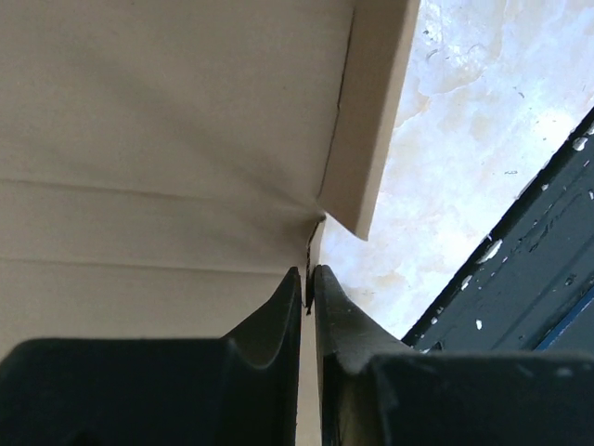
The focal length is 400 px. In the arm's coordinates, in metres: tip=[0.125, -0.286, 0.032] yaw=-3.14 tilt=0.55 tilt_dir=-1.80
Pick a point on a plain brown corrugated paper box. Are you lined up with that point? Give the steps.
Plain brown corrugated paper box: at (130, 125)
Spot straight below the gripper: (303, 253)
Error right in the picture ≈ -0.061 m
Error up in the picture ≈ 0.053 m
Picture right, in the arm's axes = (cos(yaw), sin(yaw)) = (cos(-3.14), sin(-3.14)) = (-1.000, -0.002)
Picture up, in the arm's axes = (-sin(yaw), cos(yaw)) = (0.002, -1.000)
Move = error right × picture right + error up × picture up = -0.061 × (-1.000, -0.002) + 0.053 × (0.002, -1.000) = (0.061, -0.053) m
Target = tip + move = (0.125, -0.286) + (0.061, -0.053) = (0.186, -0.339) m
Length of the move = √(0.061² + (-0.053)²) = 0.081 m
Lined up (within 0.02 m)? 0.081 ≥ 0.02, so no
